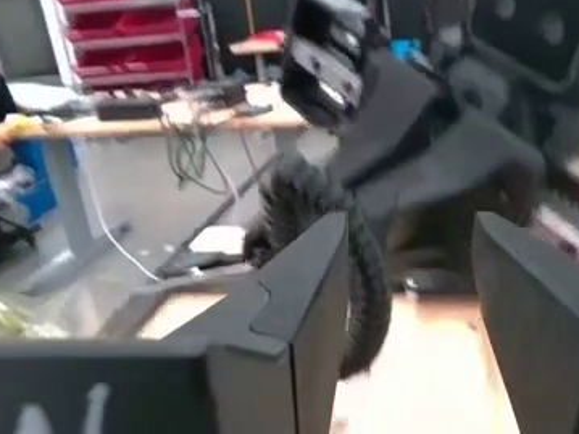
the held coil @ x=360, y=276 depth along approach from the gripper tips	25 mm
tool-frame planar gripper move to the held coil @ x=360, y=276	left: 12 mm and down: 26 mm
